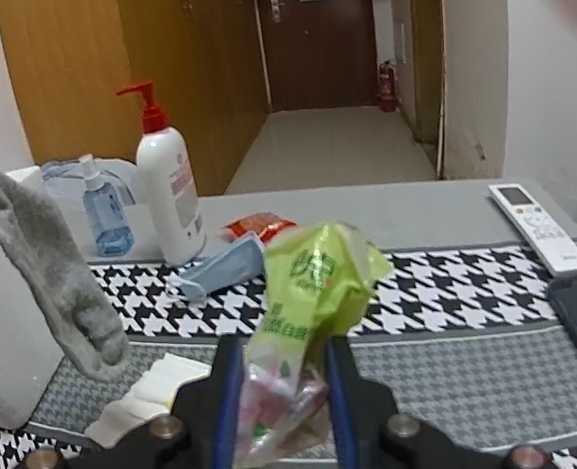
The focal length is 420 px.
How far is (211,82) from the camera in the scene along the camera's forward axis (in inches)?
89.05

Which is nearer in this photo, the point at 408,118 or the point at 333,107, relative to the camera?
the point at 408,118

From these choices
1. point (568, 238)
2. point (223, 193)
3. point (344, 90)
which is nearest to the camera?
point (568, 238)

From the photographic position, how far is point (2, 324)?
0.264 meters

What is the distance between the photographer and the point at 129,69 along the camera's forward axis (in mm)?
1344

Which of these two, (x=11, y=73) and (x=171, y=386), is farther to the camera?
(x=11, y=73)

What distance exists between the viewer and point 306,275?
0.114m

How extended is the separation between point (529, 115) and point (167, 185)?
4.024 ft

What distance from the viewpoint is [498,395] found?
25.6 centimetres

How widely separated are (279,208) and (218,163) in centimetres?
187.8

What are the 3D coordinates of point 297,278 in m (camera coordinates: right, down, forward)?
(0.002, 0.012, 0.115)

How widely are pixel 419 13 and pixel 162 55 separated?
5.590 ft

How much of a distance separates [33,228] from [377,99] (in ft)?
12.354

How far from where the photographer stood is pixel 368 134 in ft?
10.102

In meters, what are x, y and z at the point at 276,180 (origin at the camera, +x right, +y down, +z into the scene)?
(-0.070, -0.324, 2.522)

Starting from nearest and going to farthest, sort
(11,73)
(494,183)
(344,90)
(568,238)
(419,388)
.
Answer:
(419,388) → (568,238) → (494,183) → (11,73) → (344,90)

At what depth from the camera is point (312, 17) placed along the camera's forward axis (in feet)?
11.222

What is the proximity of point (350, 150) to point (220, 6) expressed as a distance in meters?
1.323

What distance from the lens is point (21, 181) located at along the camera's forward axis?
302mm

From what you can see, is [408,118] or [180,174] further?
[408,118]

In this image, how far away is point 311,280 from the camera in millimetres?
113

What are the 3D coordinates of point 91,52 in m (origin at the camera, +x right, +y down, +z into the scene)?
(-0.722, -0.674, 1.311)

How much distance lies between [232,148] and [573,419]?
256.2 centimetres
